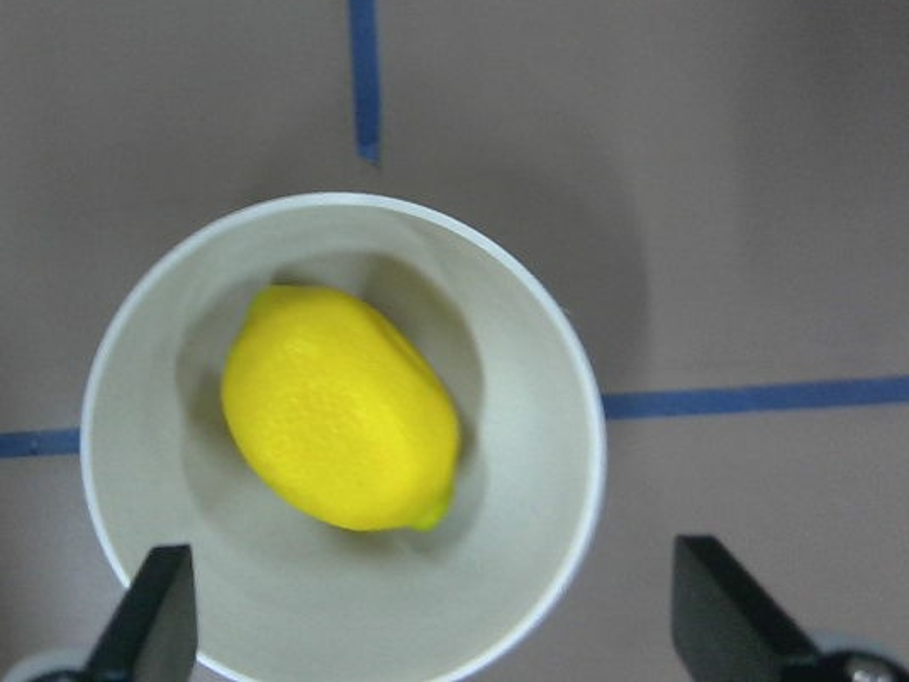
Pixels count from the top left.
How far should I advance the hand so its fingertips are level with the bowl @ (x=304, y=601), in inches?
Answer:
4.4 in forward.
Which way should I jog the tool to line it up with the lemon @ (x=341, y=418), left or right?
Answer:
Easy: left.
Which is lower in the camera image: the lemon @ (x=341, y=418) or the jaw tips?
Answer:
In the camera image, the jaw tips appear lower than the lemon @ (x=341, y=418).
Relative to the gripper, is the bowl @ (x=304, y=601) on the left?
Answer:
yes
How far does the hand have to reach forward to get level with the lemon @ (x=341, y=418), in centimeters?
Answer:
Roughly 10.5 cm.
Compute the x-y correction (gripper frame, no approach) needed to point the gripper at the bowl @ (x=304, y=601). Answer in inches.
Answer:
You'd move 1.4 in left and 2.8 in down.
